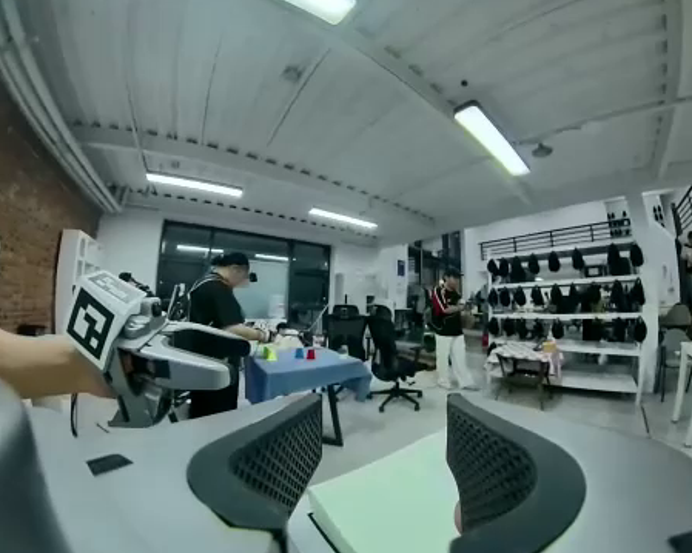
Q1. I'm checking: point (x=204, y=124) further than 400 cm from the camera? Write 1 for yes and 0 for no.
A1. 0

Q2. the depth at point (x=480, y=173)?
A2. 259 cm.

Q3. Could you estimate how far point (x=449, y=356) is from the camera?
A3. 281 cm.

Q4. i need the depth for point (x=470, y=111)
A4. 129 cm.

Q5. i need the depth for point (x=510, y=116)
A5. 157 cm.

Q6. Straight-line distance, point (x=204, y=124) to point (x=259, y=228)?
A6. 265 cm.

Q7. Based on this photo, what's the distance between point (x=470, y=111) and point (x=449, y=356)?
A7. 277 cm.

